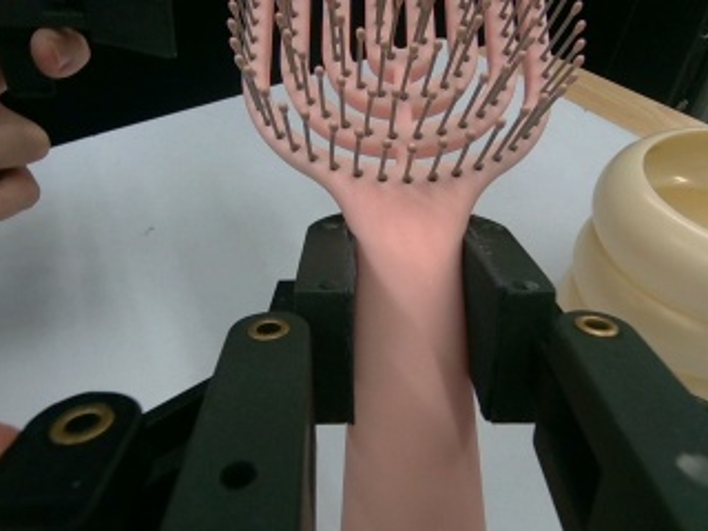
depth of the spot at pixel 563,306	24 centimetres
far object the spot at pixel 585,131 vs the pink hairbrush seen at 403,142	the spot at pixel 585,131
the spot at pixel 662,45 range from camera	126 centimetres
the spot at pixel 32,290 distance to camera	29 centimetres
